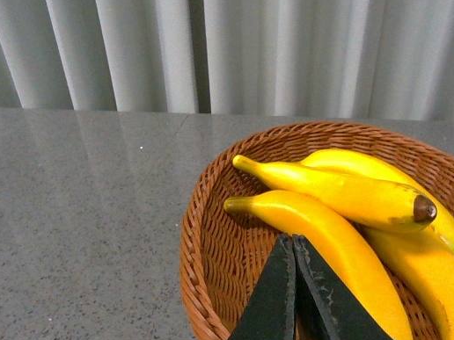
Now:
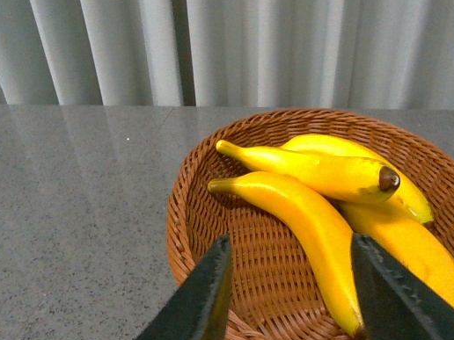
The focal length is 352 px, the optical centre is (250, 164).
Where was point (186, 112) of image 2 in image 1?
[201, 119]
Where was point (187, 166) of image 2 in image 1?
[203, 183]
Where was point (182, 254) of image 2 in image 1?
[196, 287]
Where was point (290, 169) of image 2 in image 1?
[312, 188]
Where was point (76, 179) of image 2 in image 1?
[88, 190]
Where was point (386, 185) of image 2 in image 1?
[422, 217]
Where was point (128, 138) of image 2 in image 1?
[141, 146]
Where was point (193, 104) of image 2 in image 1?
[208, 112]
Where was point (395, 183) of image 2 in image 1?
[432, 214]
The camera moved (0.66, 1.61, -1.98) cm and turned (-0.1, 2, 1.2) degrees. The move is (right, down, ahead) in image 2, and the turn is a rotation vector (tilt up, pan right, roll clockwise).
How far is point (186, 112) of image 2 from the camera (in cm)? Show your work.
Same point in image 1: (201, 119)
Lens distortion: small
With the camera's turn undone = (201, 119) rotated by (0.1, -2, -1.2) degrees = (187, 119)
Disparity in y = 119 - 112 = 7 px, too small to triangulate
Depth ≈ 62.5 cm
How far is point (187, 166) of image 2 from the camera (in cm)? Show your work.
Same point in image 1: (203, 183)
Lens distortion: small
With the camera's turn undone = (203, 183) rotated by (0.1, -2, -1.2) degrees = (191, 184)
Disparity in y = 184 - 166 = 18 px
Pixels from centre = 184 - 164 = 20 px
Depth = (focal length · move down - pixels from centre · move ahead) / disparity = (352 · 1.61 - 20 · (-1.98)) / 18 = (566.72 - (-39.6)) / 18 = 606.32 / 18 = 33.7 cm
